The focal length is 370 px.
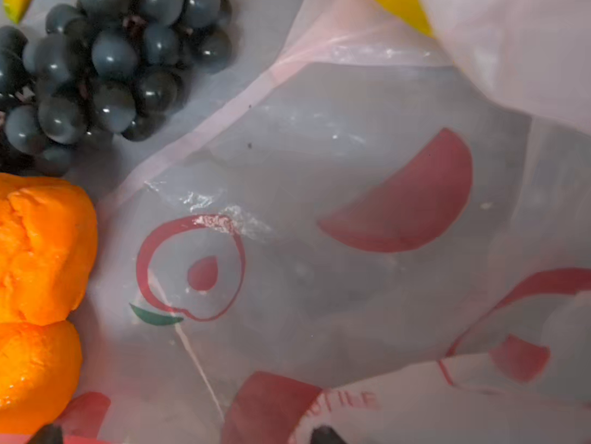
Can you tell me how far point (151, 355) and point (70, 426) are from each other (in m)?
0.050

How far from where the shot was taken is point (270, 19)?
0.176 meters

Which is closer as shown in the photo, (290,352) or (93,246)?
(93,246)

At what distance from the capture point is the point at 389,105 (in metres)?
0.171

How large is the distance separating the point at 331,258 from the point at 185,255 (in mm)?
63

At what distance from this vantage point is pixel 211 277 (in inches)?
6.22

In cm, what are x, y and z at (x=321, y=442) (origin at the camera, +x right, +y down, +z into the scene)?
(0.5, 5.1, 9.5)

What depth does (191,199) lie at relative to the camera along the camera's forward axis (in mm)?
163

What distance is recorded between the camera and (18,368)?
11.3 centimetres

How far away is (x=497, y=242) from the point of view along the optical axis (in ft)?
0.538

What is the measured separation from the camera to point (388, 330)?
15.8 cm

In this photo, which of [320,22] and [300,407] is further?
[320,22]

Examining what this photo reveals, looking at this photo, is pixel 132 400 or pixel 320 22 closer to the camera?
pixel 132 400

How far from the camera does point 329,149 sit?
168mm

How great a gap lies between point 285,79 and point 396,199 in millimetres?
68

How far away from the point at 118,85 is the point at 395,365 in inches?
5.91

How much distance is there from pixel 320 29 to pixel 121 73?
0.091 metres

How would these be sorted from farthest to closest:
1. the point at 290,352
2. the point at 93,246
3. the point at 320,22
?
the point at 320,22, the point at 290,352, the point at 93,246

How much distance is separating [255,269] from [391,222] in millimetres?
57

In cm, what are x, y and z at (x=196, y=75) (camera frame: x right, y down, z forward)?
(-4.8, -6.6, 17.2)

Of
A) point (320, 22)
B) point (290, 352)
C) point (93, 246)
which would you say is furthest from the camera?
point (320, 22)

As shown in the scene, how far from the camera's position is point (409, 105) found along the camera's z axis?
17.1cm

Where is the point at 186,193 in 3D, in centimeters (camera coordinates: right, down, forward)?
(-5.1, -1.2, 16.3)
